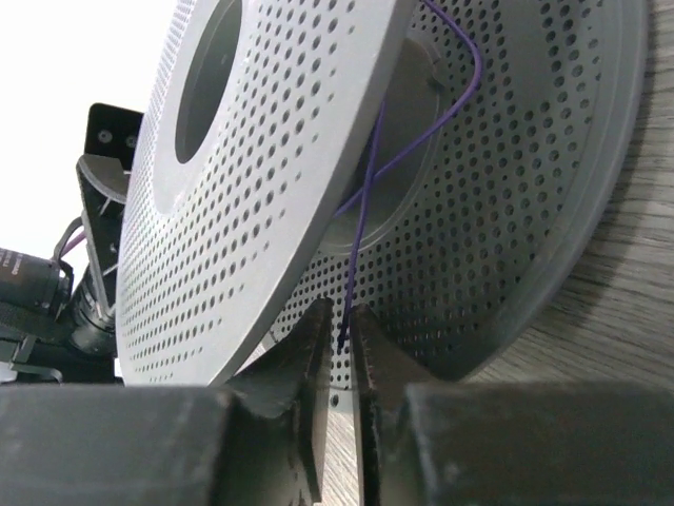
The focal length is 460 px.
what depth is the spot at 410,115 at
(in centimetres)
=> 15.3 centimeters
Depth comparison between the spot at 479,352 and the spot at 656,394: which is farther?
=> the spot at 479,352
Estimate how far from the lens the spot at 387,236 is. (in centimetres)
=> 16.3 centimeters
